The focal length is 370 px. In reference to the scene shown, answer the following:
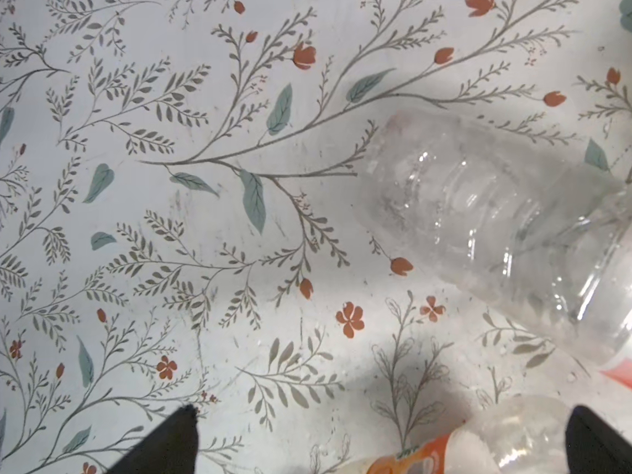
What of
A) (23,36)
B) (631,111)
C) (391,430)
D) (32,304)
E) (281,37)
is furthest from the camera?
(23,36)

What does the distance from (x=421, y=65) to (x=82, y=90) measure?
259mm

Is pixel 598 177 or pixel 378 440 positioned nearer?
pixel 598 177

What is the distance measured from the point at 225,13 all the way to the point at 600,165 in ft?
0.803

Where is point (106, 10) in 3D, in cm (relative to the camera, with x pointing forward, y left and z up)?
(30.6, 15.4, 16.2)

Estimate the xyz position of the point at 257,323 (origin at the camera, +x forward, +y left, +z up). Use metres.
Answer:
(0.232, 0.032, -0.047)

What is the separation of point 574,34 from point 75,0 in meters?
0.361

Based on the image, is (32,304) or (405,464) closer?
(405,464)

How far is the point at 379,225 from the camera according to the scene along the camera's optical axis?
0.202 m

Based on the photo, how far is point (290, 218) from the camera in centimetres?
22.7

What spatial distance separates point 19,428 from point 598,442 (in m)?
0.368

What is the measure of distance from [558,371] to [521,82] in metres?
0.134

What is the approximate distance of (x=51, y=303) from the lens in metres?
0.309

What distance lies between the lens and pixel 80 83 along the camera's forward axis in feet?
1.024

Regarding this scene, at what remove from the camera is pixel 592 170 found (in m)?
0.156

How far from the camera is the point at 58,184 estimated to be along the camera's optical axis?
31.5cm

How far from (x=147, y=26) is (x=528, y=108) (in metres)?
0.267

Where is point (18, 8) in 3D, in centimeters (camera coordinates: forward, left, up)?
(35.2, 24.3, 18.1)

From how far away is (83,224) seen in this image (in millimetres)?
301

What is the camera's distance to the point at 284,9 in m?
0.237

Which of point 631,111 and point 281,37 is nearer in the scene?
point 631,111

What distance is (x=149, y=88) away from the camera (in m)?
0.282

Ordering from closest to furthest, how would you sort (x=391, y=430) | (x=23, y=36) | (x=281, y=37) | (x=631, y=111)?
(x=631, y=111) → (x=391, y=430) → (x=281, y=37) → (x=23, y=36)
